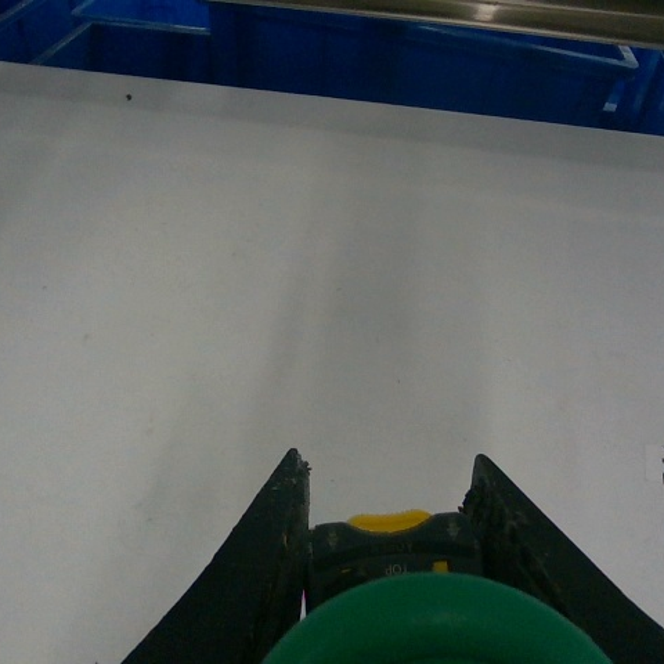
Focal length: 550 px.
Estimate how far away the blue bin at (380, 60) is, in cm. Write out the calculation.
Real span ≈ 46.3 cm
Edges: (213, 41), (615, 87)
Apparent span = √((615 − 213)² + (87 − 41)²) = 405 px
Distance from the camera = focal length × real span ÷ apparent span = 550 × 46.3 ÷ 405 = 62.9 cm
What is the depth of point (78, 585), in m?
0.214
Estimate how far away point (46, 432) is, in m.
0.248
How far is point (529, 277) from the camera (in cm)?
30.3
